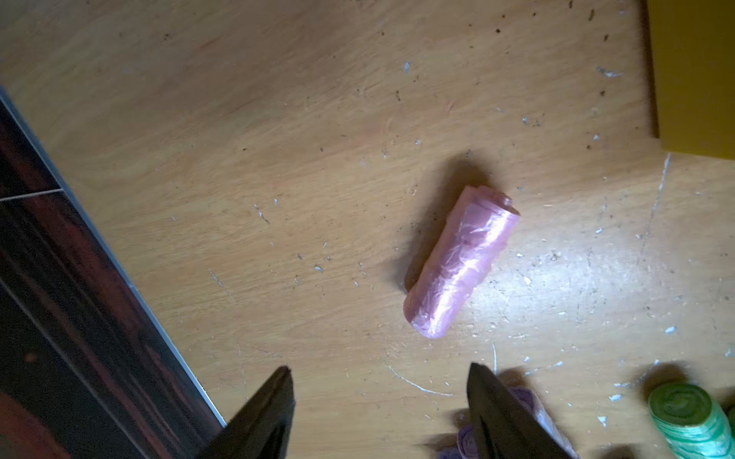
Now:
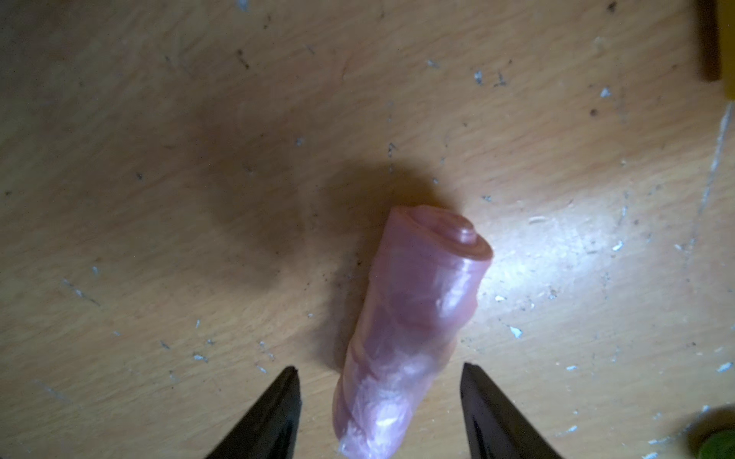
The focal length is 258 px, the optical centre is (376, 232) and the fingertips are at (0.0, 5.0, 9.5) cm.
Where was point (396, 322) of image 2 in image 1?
[462, 243]
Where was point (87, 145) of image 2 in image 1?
[299, 129]
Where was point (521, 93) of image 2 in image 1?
[547, 131]
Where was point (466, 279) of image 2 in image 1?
[506, 222]
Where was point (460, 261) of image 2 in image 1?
[504, 212]
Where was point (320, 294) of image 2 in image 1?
[406, 236]
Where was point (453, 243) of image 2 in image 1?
[501, 204]
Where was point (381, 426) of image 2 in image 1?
[439, 310]
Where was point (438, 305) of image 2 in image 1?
[489, 234]
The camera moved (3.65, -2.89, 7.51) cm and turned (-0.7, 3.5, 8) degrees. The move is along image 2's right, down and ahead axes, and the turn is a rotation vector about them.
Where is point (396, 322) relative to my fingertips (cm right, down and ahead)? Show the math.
Match in image 1: (462, 243)
Lens distortion: small
Corrected for the turn = (462, 243) rotated by (0.7, -3.5, -8) degrees = (445, 229)
Parallax in y = 229 − 322 = -93 px
Pixels from centre = 229 − 232 = -3 px
Depth = (focal length × move down − pixels from centre × move ahead) ÷ parallax = (258 × (-2.89) − (-3) × 7.51) ÷ (-93) = (-745.62 − (-22.53)) ÷ (-93) = -723.09 ÷ (-93) = 7.8 cm
Right of the camera = (x − centre x) × depth ÷ focal length = (396 − 376) × 7.8 ÷ 258 = 0.6 cm
Down from the camera = (y − centre y) × depth ÷ focal length = (322 − 232) × 7.8 ÷ 258 = 2.7 cm
From the fingertips = (right, down, depth) − fingertips = (0.6, 2.7, 7.8) − (0.0, 5.0, 9.5) = (0.6, -2.3, -1.7) cm
Between the fingers? no
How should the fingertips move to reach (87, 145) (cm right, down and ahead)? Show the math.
Match in image 1: (299, 129)
Lens distortion: small
Corrected for the turn = (299, 129) rotated by (0.7, -3.5, -8) degrees = (267, 136)
Parallax in x = 267 − 87 = 180 px
Pixels from centre = 267 − 376 = -109 px
Depth = (focal length × move right − pixels from centre × move ahead) ÷ parallax = (258 × 3.65 − (-109) × 7.51) ÷ 180 = (941.7 − (-818.59)) ÷ 180 = 1760.29 ÷ 180 = 9.8 cm
Right of the camera ≈ -11.0 cm
Down from the camera ≈ -3.1 cm
From the fingertips = (right, down, depth) − fingertips = (-11.0, -3.1, 9.8) − (0.0, 5.0, 9.5) = (-11.0, -8.1, 0.3) cm
Between the fingers? no
